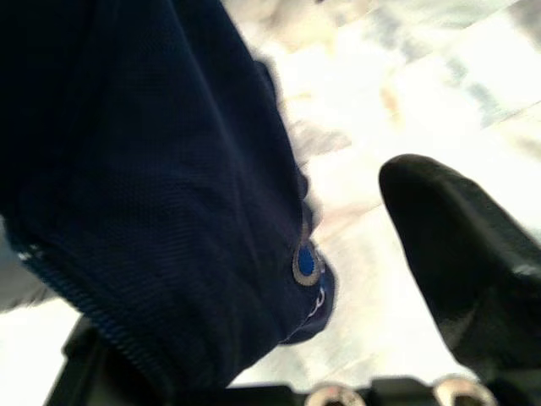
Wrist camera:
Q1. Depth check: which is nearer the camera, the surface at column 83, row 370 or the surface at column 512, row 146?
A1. The surface at column 83, row 370.

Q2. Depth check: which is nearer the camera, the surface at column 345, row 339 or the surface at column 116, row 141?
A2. The surface at column 116, row 141.

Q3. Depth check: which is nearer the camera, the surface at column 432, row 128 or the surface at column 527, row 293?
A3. The surface at column 527, row 293.

